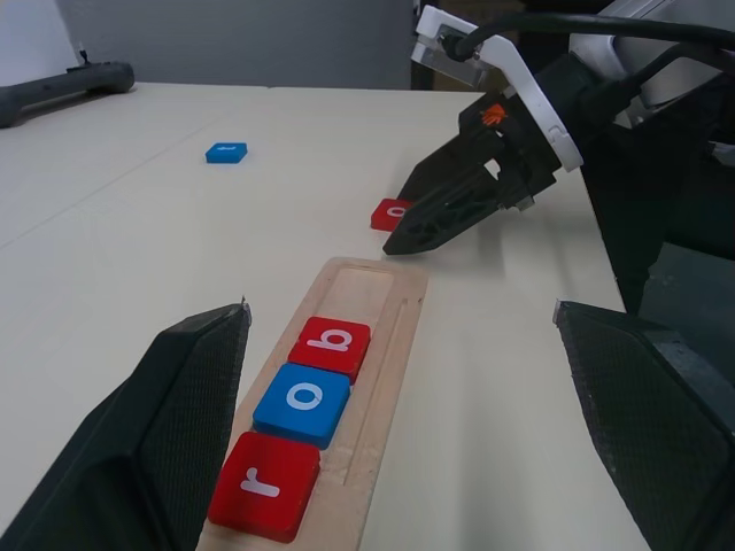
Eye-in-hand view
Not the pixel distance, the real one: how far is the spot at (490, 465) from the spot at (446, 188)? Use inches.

5.5 in

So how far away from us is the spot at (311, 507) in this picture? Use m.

0.119 m

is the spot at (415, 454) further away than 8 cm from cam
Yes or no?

yes

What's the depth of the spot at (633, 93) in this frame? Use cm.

21.8 cm

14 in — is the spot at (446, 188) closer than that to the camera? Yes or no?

yes

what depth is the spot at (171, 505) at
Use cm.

6.4 cm

